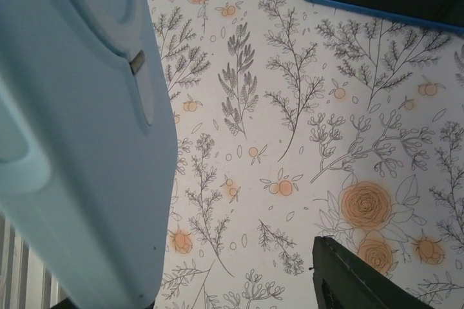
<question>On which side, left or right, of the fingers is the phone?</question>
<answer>right</answer>
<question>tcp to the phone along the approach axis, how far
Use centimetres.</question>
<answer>17.4</answer>
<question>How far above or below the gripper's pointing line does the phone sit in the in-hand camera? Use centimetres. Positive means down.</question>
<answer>-7.9</answer>
